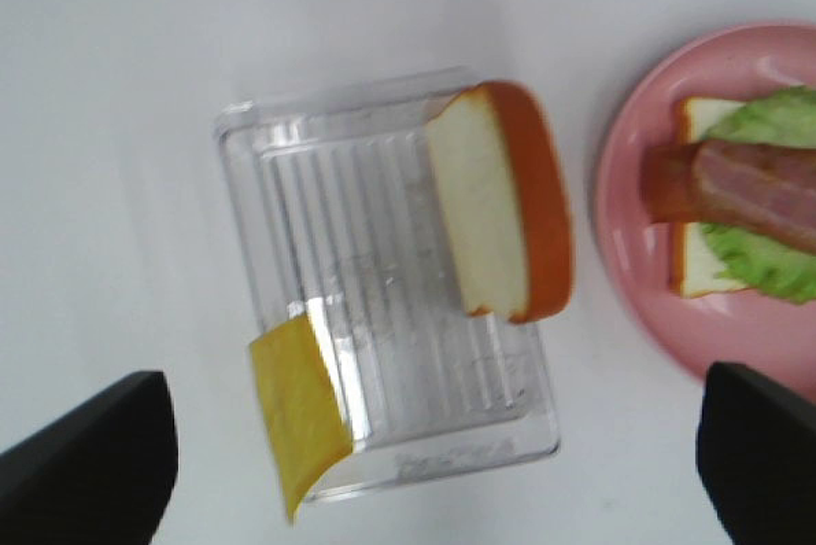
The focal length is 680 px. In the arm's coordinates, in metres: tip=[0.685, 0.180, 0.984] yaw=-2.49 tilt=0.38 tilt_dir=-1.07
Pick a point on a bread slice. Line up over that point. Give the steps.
Bread slice: pixel (491, 150)
Where the gripper would land: (398, 297)
Offset right in the image: about 0.030 m
Offset up in the image: about 0.065 m
Image right, in the arm's axes = (cos(yaw), sin(yaw)) = (cos(-2.49), sin(-2.49)) = (-0.795, -0.606)
Image up, in the arm's axes = (-sin(yaw), cos(yaw)) = (0.606, -0.795)
Move = offset right * image right + offset up * image up = 0.030 * (-0.795, -0.606) + 0.065 * (0.606, -0.795) = (0.016, -0.070) m
Goal = tip + move = (0.685, 0.180) + (0.016, -0.070) = (0.701, 0.110) m
Length of the move = sqrt(0.016^2 + (-0.070)^2) = 0.072 m
Lined up to begin with (within 0.02 m)? 0.072 >= 0.02, so no
